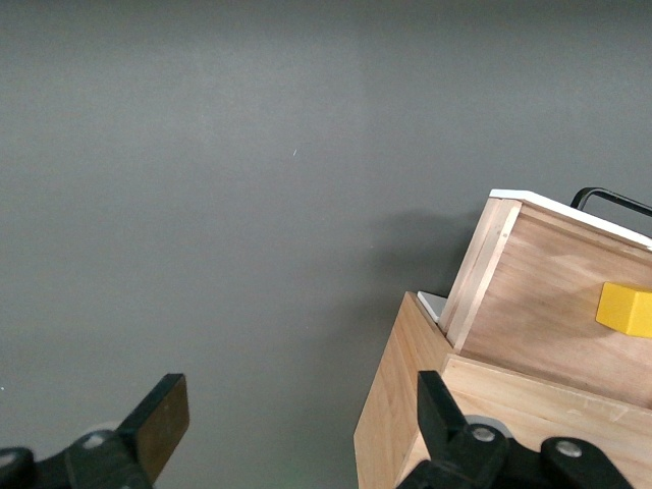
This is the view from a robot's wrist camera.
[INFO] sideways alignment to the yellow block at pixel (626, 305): right by 0.33 metres
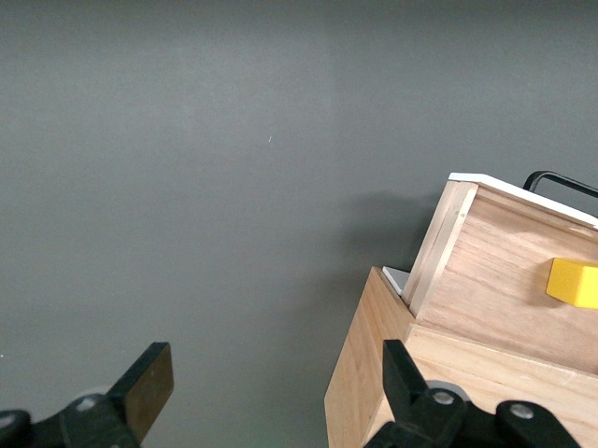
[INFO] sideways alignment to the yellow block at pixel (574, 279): right by 0.33 metres
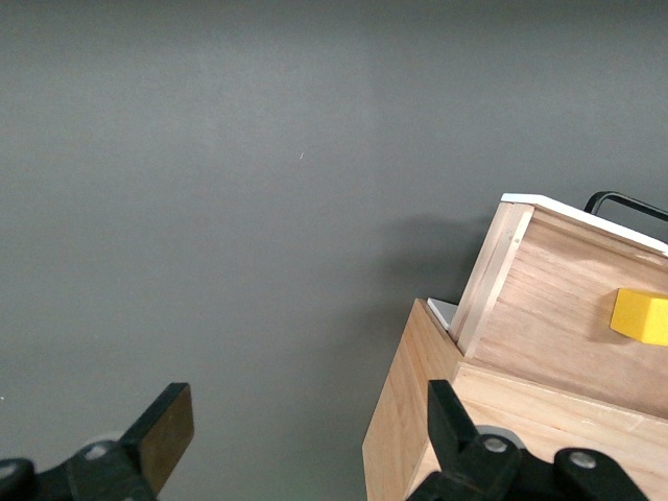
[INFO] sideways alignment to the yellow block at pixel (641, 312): right by 0.33 metres
